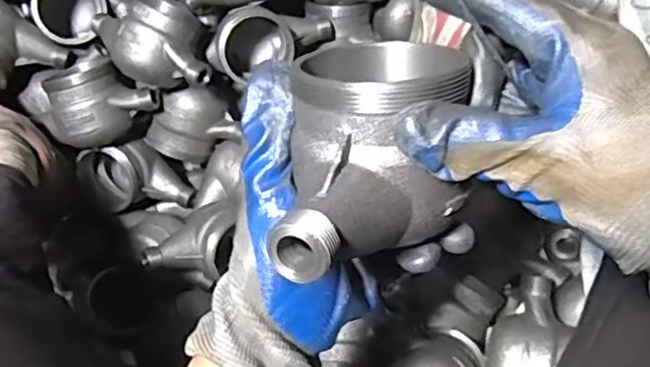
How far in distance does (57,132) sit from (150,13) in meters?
0.164

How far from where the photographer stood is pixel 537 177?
0.804ft

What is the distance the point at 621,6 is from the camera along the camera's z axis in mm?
596

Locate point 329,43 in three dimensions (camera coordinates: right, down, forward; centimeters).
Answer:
(0.2, -15.7, 72.5)

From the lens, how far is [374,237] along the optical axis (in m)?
0.257

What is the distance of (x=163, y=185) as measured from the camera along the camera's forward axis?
2.343ft

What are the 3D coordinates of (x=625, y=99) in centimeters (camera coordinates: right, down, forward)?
(10.6, -3.0, 23.7)

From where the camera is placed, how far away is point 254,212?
293 millimetres

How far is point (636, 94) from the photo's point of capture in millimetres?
239

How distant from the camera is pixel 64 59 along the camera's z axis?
682mm

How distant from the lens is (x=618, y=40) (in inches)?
9.57

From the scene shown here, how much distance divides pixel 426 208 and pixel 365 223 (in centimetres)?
3.5

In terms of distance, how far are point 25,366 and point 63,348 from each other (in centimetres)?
2.4

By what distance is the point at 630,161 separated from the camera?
23.6 cm

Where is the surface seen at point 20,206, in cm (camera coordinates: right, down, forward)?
(-23.7, 1.8, 47.9)
